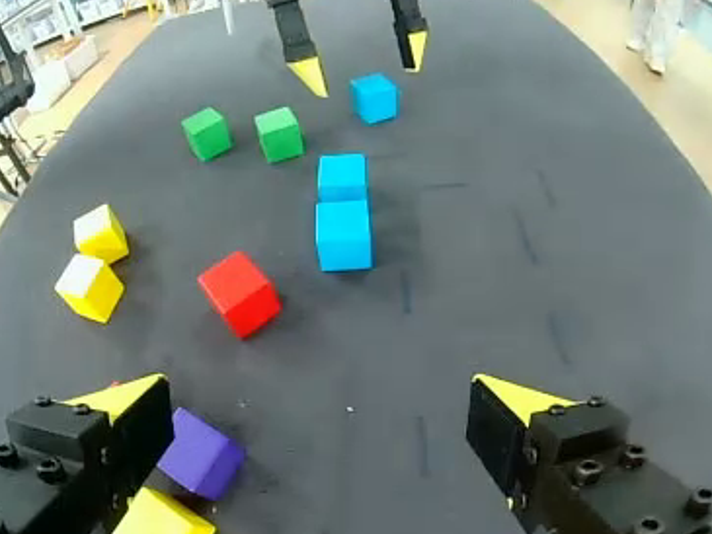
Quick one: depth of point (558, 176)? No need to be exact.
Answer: 28 cm
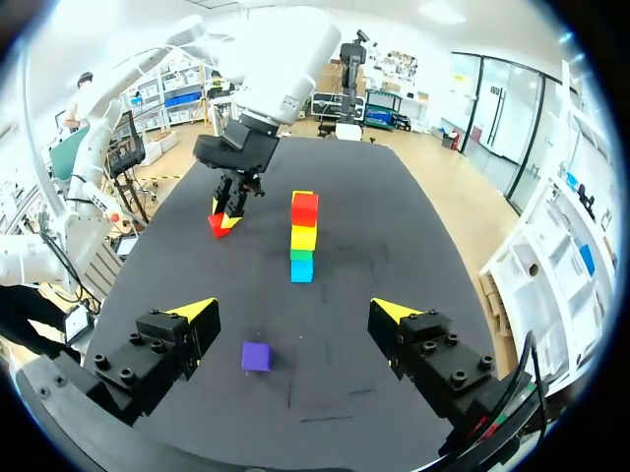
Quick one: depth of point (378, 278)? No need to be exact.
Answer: 31 cm
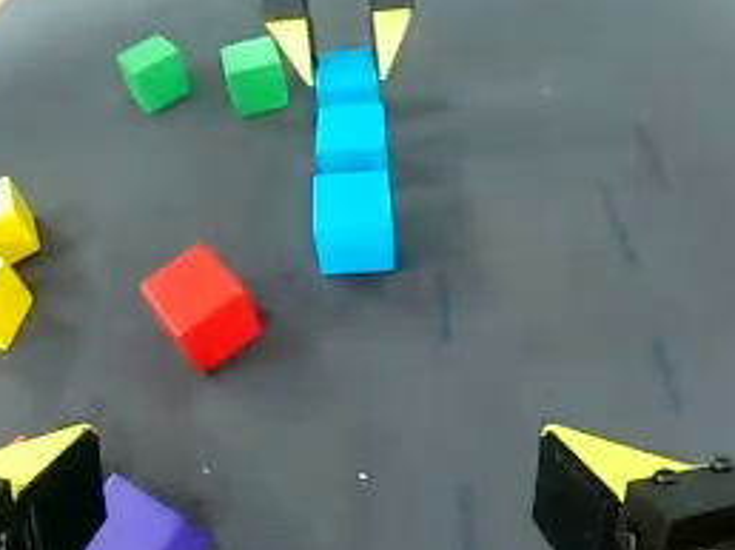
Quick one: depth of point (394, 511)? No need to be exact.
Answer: 19 cm
